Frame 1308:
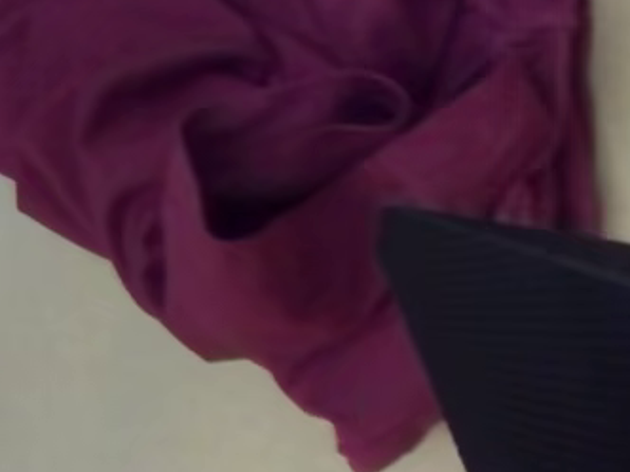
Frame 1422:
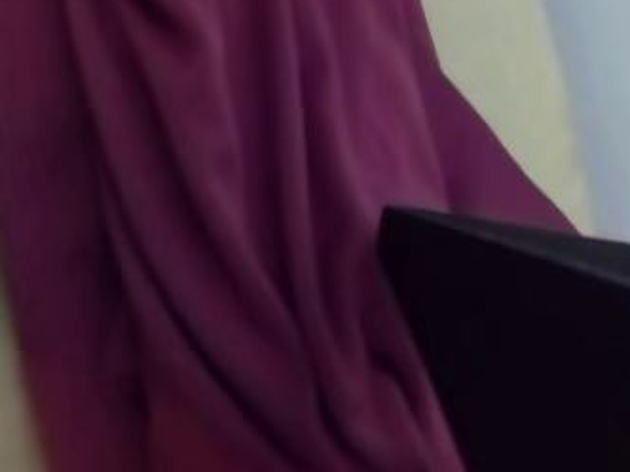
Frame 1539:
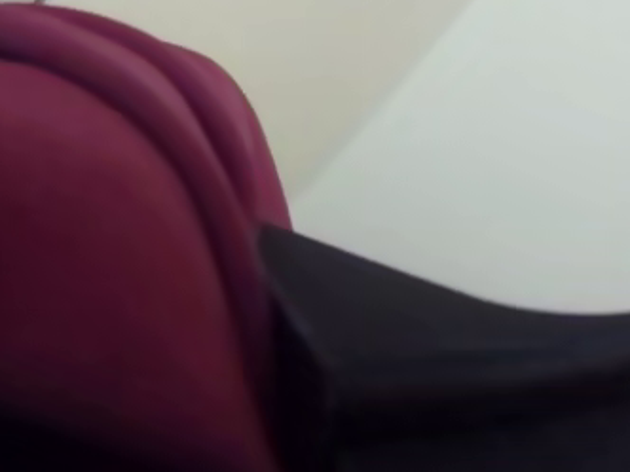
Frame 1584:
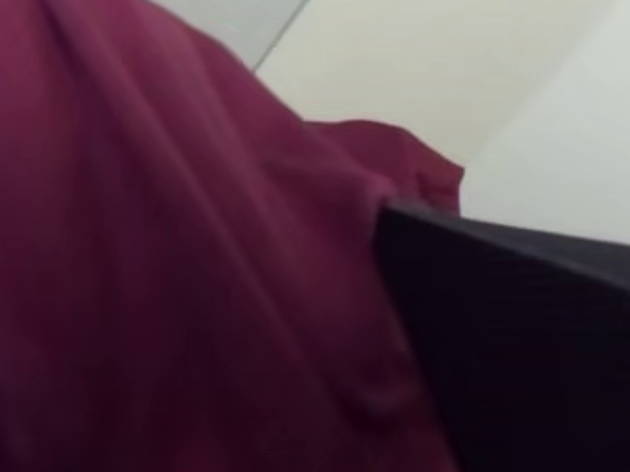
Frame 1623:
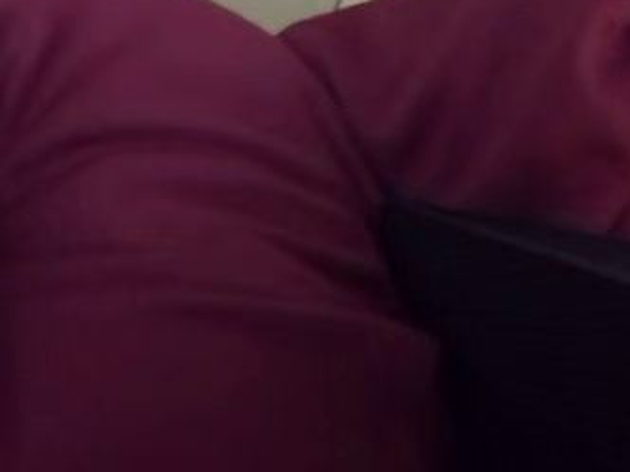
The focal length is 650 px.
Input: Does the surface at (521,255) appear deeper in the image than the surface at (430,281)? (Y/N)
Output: N
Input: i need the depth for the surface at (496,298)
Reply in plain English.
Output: I'd estimate 3.3 in.
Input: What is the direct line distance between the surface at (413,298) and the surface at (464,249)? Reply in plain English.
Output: The distance is about 0.7 in.
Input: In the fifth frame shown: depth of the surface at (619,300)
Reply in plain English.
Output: The depth is 2.5 in.
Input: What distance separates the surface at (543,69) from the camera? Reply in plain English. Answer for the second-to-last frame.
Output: 52.1 in from the camera.
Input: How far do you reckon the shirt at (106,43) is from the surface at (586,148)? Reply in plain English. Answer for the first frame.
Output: Roughly 8.2 in.
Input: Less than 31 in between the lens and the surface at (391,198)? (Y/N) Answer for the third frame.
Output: N
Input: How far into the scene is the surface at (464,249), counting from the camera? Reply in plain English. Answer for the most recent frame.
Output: That's 3.5 in.
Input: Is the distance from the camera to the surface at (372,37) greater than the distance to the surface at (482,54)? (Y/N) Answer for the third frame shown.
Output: N
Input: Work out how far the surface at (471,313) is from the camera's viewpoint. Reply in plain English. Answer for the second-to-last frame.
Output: It's 3.4 in away.
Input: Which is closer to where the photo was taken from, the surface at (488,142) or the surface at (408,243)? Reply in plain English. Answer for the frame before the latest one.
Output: I'd say the surface at (408,243).
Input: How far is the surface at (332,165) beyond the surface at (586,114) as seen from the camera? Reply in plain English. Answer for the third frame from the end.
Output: The surface at (332,165) is 7.7 in farther back.
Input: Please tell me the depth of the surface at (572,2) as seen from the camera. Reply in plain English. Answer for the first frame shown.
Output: I'd say 8.1 in.
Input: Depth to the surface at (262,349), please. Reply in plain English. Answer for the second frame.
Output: That's 4.5 in.
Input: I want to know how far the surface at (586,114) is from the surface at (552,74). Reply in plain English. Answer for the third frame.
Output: Estimated: 4.4 in.
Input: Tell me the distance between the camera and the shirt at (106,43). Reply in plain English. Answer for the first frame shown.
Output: It's 10.7 in away.
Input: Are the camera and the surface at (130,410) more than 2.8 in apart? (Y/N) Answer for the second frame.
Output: Y
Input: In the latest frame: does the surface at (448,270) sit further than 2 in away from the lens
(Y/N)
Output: Y
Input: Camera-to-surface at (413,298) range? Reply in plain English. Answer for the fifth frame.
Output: Estimated at 4.1 in.
